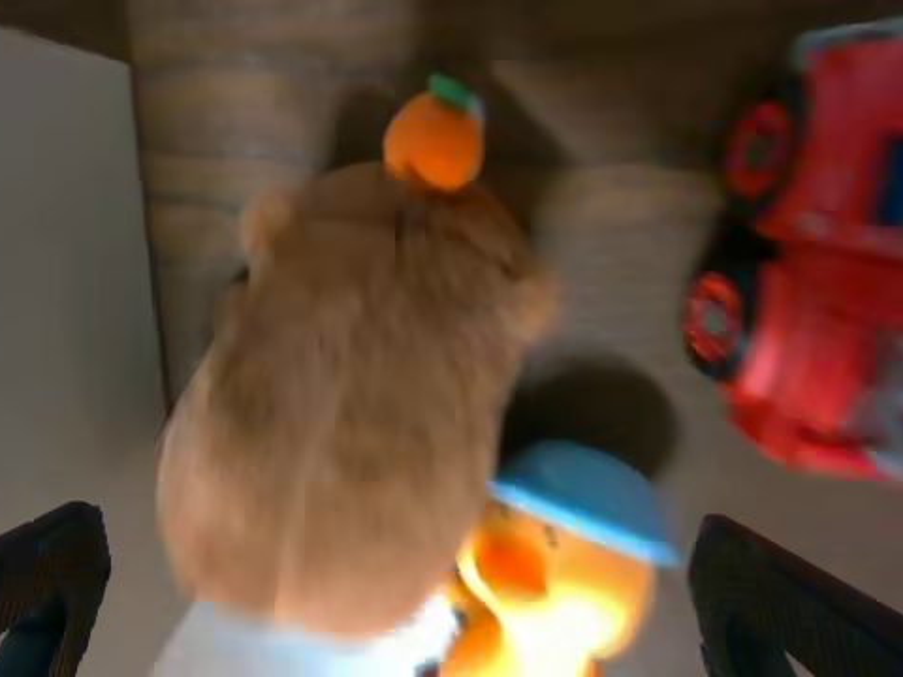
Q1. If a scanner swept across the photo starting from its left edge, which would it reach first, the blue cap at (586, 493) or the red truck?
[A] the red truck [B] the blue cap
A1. [B]

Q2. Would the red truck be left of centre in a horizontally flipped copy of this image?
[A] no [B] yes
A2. [B]

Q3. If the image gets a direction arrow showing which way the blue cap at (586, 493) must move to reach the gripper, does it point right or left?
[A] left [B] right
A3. [A]

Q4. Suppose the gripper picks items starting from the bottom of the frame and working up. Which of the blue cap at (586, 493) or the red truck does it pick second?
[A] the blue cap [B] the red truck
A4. [B]

